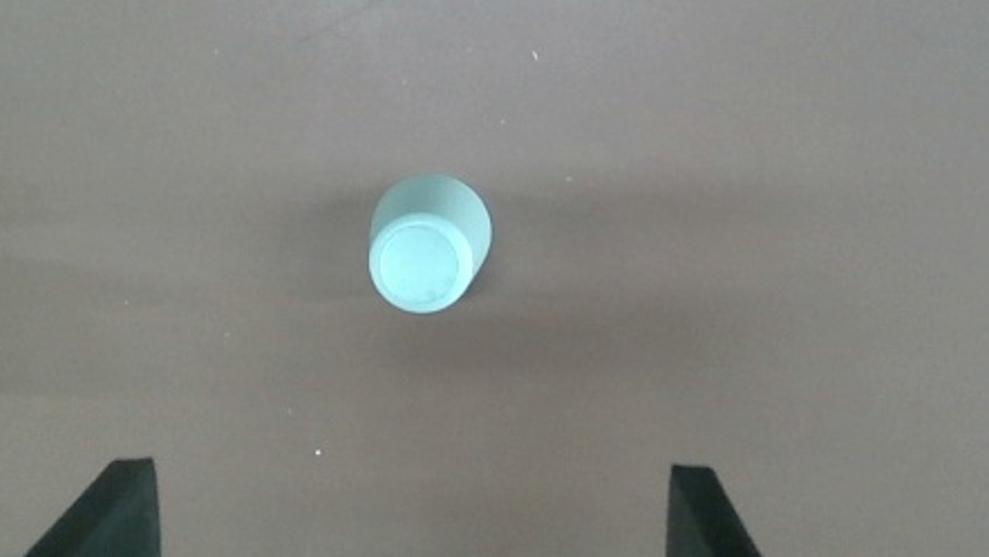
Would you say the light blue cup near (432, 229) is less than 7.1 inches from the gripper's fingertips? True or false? False
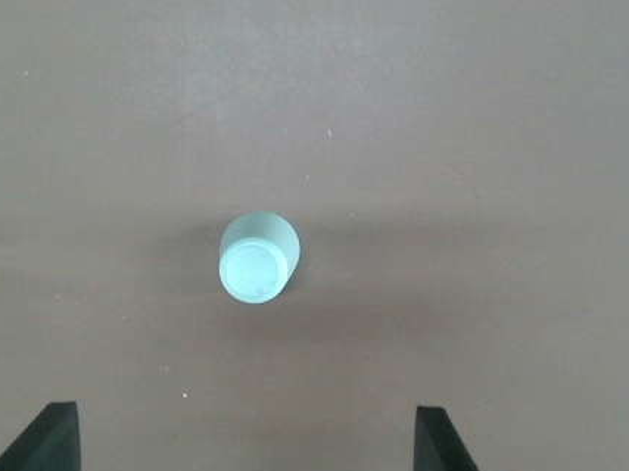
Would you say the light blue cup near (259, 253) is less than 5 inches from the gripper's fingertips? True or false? False
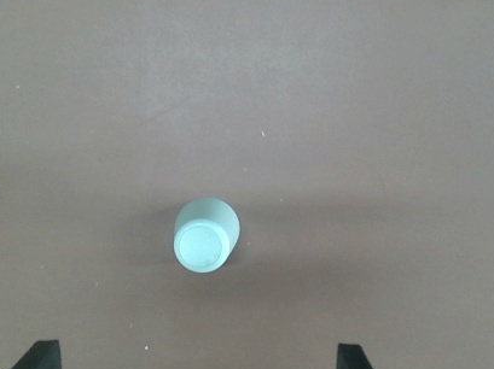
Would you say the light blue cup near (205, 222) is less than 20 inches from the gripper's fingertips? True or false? True
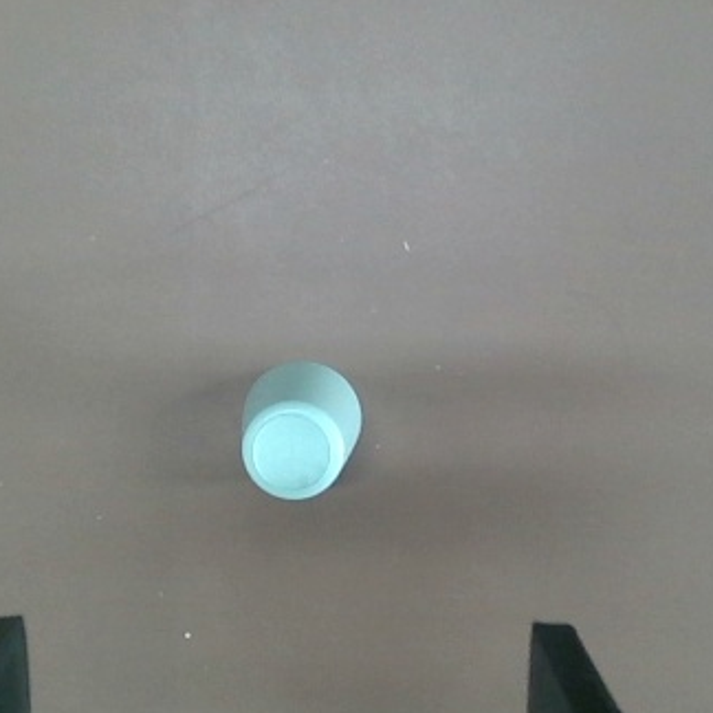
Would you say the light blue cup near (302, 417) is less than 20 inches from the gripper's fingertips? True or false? True
